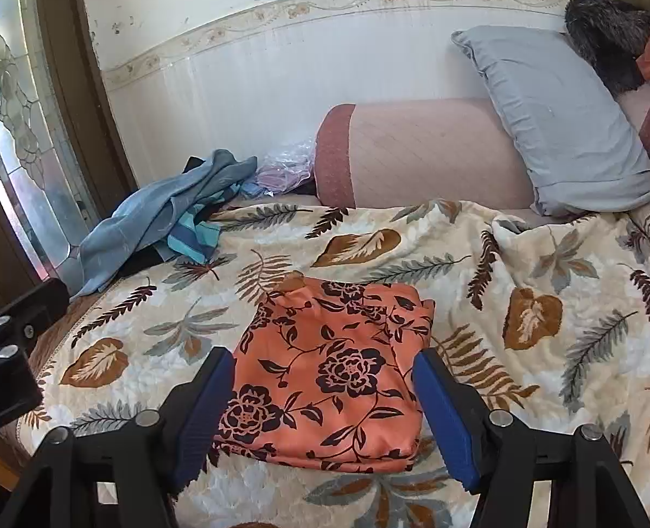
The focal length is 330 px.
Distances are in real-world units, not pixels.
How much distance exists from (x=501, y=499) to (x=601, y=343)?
0.47 m

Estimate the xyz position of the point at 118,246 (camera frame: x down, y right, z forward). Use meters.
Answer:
(-0.039, -0.472, 0.661)

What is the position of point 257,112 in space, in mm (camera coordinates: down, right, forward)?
(-523, -232, 1052)

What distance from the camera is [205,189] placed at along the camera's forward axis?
2.674 ft

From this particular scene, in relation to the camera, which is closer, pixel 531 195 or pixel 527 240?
pixel 527 240

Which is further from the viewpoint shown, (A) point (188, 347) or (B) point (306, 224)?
(B) point (306, 224)

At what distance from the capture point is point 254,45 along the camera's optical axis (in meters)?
0.91

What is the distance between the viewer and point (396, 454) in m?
0.26

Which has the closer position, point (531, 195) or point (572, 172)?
point (572, 172)

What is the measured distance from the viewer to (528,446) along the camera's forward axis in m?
0.07

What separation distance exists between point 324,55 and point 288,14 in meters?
0.19

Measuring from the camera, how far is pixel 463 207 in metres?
0.65

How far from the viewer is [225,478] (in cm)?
30.8

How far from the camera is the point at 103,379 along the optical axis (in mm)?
439

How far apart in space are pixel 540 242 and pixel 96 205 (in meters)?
1.38

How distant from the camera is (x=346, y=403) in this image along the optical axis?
1.026ft

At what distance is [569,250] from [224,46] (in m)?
1.15
